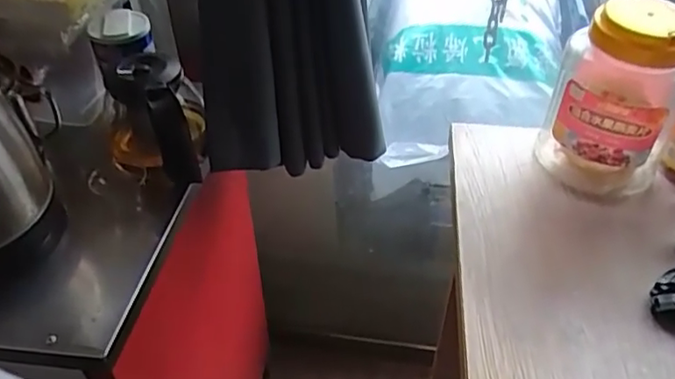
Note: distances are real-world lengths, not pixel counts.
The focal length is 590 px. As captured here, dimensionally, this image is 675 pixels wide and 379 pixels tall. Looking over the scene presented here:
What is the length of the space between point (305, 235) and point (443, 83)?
411 mm

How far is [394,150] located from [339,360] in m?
0.47

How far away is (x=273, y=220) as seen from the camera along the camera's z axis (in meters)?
1.19

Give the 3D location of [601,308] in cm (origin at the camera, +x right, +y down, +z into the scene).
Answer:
(21.7, 9.8, 46.8)

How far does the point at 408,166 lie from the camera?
44.02 inches

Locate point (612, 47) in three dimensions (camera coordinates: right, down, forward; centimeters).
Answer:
(24.2, -12.4, 50.2)

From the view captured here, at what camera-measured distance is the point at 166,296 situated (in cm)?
84.0

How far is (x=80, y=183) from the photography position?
745 mm

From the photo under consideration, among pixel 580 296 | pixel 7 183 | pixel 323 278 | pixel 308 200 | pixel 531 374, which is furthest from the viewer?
pixel 323 278

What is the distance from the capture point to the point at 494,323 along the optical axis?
458 millimetres

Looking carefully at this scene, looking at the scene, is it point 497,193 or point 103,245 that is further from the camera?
point 103,245

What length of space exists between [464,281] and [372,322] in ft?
2.57

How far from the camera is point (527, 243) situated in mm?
523

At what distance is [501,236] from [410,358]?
76.7 centimetres

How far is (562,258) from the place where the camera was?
51.1cm

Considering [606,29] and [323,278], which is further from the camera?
[323,278]

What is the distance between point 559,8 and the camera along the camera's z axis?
1.39m

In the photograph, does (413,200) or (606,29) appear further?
(413,200)

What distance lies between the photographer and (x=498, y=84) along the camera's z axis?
1.12 metres

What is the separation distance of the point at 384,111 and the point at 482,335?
78.4cm

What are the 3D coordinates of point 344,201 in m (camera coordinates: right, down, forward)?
(0.017, 0.024, 1.119)

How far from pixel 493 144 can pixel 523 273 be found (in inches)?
6.96

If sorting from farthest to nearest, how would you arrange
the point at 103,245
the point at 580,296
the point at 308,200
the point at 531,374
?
the point at 308,200
the point at 103,245
the point at 580,296
the point at 531,374
